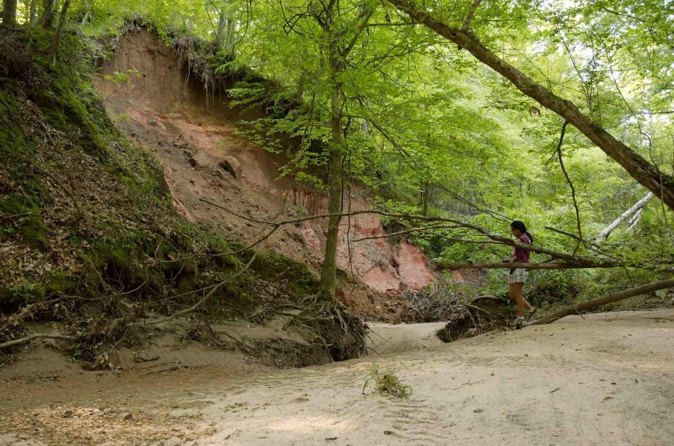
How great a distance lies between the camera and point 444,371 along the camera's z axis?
448 cm

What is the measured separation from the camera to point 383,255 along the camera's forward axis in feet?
53.2

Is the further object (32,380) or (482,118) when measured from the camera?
(482,118)

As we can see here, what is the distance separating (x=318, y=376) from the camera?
5402 millimetres

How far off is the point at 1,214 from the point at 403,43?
614cm

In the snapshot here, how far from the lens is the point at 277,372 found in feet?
20.5

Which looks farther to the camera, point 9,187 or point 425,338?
point 425,338

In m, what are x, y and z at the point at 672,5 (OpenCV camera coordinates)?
(3.66, -2.37, 4.74)

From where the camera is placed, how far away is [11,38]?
26.2 ft

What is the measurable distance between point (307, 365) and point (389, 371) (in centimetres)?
368

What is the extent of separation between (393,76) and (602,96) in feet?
17.2

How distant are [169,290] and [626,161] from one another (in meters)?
6.35

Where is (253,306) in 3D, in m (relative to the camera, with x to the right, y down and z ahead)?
(-1.58, 1.59, 8.21)

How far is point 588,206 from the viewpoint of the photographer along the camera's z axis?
50.3 ft

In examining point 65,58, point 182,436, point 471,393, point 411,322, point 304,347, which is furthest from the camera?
point 411,322

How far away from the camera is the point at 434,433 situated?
2.83m

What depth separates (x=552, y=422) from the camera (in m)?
2.89

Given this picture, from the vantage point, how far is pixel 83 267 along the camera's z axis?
19.2 feet

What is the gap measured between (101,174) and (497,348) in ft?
24.0

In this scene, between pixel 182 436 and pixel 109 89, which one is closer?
pixel 182 436

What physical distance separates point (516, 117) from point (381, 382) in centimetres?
1697

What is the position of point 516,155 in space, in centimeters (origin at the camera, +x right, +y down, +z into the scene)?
(462, -174, 1118)

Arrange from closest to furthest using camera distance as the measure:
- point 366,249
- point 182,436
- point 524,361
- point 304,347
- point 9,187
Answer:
point 182,436
point 524,361
point 9,187
point 304,347
point 366,249
